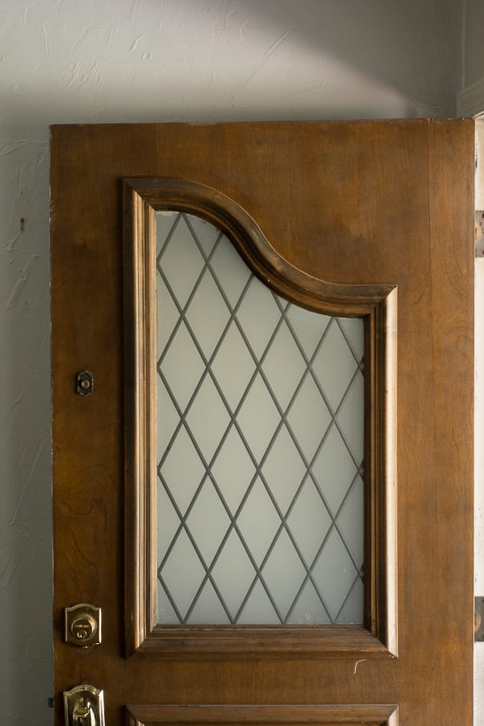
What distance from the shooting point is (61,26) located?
4.60 ft

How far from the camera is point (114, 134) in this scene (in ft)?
4.16

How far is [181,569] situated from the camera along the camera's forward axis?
1311 mm

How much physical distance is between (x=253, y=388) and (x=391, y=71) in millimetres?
755

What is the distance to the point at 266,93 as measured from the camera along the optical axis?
142 cm

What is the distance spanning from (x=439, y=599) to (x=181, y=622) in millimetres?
516

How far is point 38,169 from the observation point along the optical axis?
1.41m

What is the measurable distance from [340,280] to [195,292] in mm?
289

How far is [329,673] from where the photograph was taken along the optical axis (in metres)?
1.28

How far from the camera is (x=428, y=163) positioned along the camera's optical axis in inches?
50.9

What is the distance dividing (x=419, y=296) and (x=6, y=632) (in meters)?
1.13

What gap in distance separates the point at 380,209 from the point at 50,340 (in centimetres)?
71

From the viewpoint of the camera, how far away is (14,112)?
141cm

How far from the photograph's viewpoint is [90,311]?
1.27 m

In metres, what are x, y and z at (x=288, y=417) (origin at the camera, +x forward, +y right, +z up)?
(1.33, 0.09, -0.11)

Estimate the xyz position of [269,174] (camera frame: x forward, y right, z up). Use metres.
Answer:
(1.28, 0.05, 0.37)

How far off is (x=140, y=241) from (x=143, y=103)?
34 cm

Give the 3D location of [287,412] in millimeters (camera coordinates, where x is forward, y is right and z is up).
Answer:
(1330, 92, -101)
